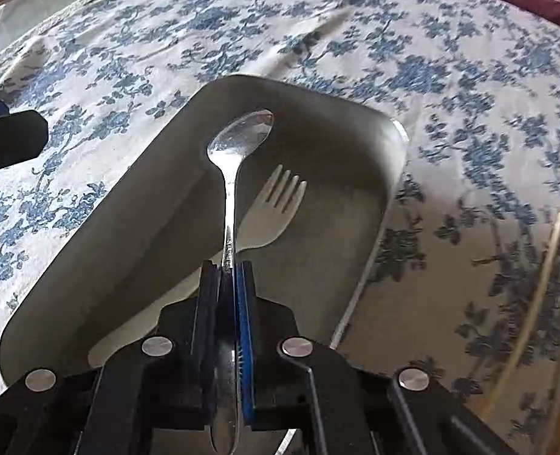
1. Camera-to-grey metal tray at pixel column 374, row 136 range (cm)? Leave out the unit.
19.5
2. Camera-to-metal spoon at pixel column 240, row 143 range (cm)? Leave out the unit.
15.5
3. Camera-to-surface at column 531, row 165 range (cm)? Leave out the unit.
23.8
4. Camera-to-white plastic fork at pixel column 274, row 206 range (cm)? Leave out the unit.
20.8
